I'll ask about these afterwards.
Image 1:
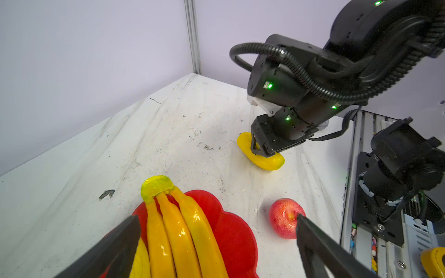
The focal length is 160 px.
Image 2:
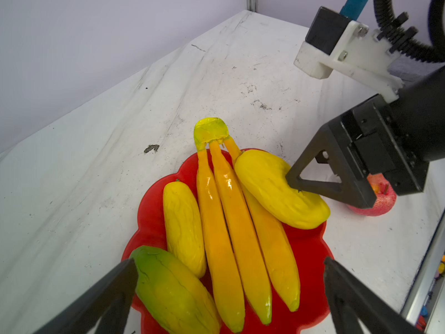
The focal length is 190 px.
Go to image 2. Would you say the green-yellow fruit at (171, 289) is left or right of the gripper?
Left.
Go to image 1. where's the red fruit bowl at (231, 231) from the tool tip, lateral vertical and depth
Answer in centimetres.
Right: 2.3cm / down: 15.9cm / forward: 10.5cm.
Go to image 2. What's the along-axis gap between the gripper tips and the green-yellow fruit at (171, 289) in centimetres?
5.4cm.
